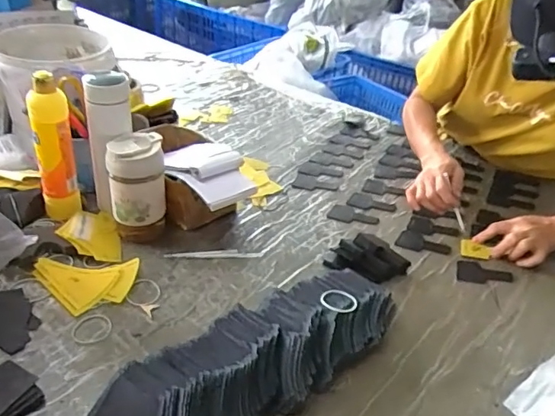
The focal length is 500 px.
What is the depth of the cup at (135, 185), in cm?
75.0
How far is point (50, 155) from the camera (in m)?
0.731
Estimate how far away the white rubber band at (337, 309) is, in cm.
63.5
